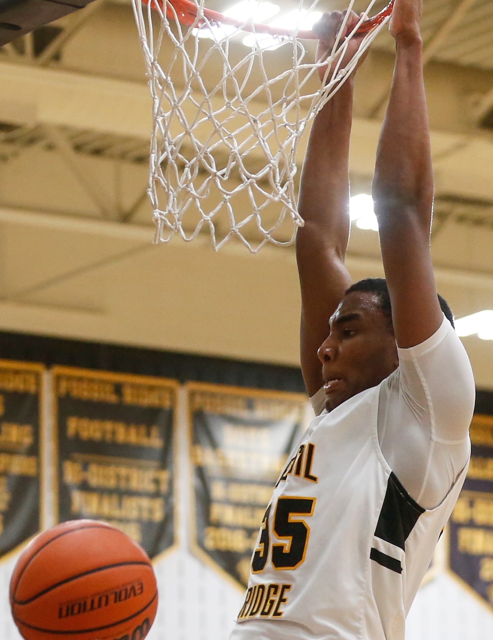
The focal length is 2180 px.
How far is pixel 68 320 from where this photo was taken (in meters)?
16.4

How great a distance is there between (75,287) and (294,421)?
79.4 inches

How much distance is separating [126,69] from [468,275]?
449 centimetres

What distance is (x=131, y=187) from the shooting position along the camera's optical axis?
1573cm

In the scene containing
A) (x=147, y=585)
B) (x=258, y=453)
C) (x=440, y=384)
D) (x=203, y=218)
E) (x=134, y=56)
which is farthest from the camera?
(x=258, y=453)

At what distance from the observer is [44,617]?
7.08 metres

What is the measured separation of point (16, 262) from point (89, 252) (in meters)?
0.57

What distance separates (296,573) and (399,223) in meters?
0.78

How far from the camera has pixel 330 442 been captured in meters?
4.83

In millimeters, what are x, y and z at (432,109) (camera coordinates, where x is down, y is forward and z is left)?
(-1317, 13654, -1164)

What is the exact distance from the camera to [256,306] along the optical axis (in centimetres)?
1759

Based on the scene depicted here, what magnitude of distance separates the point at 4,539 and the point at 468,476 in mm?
4250

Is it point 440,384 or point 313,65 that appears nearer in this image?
point 440,384

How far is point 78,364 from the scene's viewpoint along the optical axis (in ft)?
53.1

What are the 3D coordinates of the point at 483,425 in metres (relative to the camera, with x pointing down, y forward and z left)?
(0.87, 18.13, -1.97)

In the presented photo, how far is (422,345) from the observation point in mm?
4514

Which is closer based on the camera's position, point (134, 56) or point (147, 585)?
point (147, 585)

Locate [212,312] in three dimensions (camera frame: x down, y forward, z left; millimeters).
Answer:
(-56, 17323, 269)

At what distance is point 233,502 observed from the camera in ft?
53.5

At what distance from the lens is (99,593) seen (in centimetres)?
720

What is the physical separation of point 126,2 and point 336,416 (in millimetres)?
8055

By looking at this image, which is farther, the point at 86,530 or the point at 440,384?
the point at 86,530

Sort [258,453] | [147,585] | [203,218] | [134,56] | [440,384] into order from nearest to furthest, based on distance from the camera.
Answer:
[440,384]
[203,218]
[147,585]
[134,56]
[258,453]
